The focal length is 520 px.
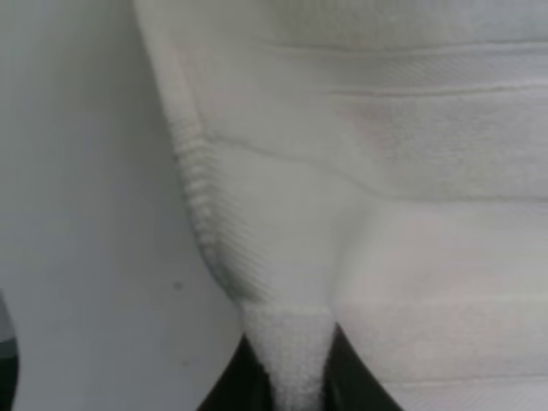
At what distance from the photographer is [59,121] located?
0.541 ft

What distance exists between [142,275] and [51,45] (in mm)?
76

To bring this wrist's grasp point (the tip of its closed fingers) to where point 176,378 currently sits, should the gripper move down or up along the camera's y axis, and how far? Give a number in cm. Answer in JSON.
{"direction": "down", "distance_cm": 2.9}

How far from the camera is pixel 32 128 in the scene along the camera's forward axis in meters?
0.167

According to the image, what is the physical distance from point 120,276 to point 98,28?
0.258 ft

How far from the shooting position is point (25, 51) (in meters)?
0.161

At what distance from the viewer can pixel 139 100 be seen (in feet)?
0.525

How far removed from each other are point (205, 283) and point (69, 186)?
5.4 centimetres

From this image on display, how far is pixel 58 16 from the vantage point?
0.513 feet

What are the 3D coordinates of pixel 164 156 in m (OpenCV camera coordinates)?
(-0.035, -0.016, 0.163)

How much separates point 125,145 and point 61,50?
3.3 centimetres

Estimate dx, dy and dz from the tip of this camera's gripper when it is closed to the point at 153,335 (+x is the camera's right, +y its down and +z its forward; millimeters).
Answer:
(-44, 13, 58)

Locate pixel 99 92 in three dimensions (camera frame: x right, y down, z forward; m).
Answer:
(-0.054, -0.035, 0.161)

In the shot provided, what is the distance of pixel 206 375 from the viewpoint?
0.178 metres

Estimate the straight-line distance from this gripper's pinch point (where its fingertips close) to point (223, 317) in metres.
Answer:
0.056

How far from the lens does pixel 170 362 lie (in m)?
0.179

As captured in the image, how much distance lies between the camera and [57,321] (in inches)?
7.23

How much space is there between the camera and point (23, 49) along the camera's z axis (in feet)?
0.527

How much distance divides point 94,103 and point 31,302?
7.5 centimetres

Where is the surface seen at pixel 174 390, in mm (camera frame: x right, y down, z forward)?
(-35, 63, 181)

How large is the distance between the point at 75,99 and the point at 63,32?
0.064 feet
